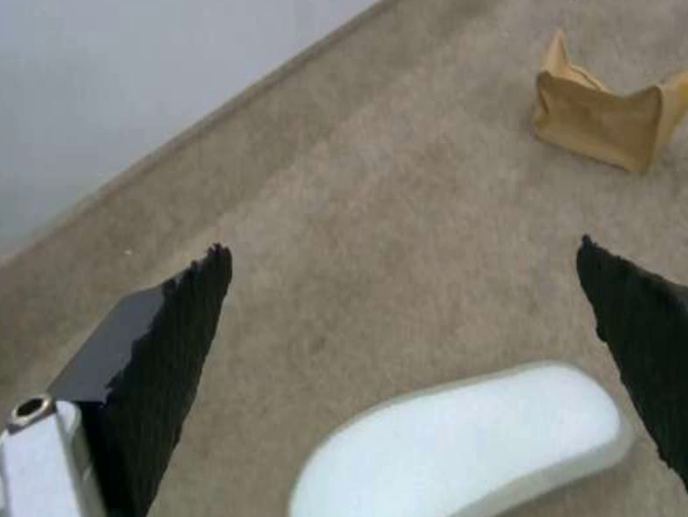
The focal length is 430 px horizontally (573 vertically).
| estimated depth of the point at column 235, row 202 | 54.0 centimeters |
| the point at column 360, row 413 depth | 36.9 centimeters |
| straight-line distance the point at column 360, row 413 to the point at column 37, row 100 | 43.0 centimeters |
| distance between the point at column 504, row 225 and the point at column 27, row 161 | 53.5 centimeters |
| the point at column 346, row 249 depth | 47.2 centimeters |
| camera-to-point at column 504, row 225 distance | 45.7 centimeters |
